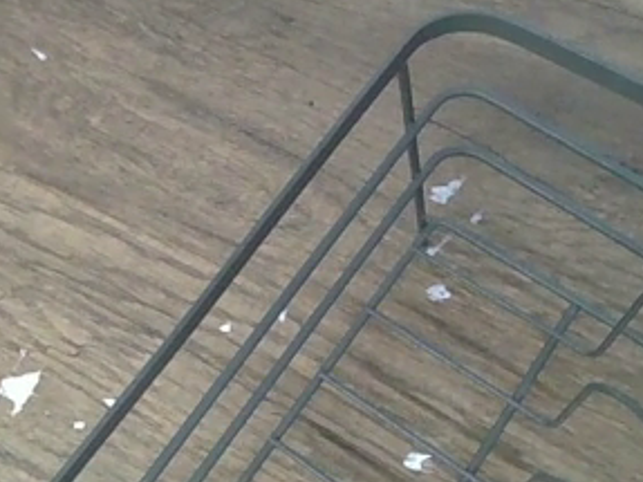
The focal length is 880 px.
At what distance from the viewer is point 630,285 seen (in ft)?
1.157

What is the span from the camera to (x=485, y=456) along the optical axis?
1.041 ft

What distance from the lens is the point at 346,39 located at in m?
0.408

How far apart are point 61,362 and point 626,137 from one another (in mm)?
254

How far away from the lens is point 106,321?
14.18 inches

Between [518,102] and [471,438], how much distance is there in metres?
0.148

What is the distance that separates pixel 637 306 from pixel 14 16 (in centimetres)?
32.2

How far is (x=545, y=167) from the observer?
376 millimetres

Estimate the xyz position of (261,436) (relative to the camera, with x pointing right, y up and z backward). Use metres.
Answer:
(-0.024, -0.074, -0.339)

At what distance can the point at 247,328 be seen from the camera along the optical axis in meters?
0.355

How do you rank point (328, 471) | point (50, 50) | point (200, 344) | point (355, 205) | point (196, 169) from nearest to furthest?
point (355, 205) < point (328, 471) < point (200, 344) < point (196, 169) < point (50, 50)

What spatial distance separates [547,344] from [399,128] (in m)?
0.114

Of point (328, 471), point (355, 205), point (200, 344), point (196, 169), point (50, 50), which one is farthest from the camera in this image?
point (50, 50)

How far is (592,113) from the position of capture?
0.384 metres

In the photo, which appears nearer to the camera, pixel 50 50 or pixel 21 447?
pixel 21 447

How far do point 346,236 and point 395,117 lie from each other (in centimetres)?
6.1

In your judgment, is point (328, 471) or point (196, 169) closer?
point (328, 471)

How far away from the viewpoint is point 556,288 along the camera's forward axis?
334mm

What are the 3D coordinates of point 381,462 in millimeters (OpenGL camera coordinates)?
(22, -82, -332)

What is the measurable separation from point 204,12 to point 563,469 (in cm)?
25.9

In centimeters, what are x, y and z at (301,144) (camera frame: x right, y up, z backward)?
(-0.9, 4.3, -38.8)

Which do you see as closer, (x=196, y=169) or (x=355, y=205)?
(x=355, y=205)

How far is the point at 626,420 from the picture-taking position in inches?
13.09
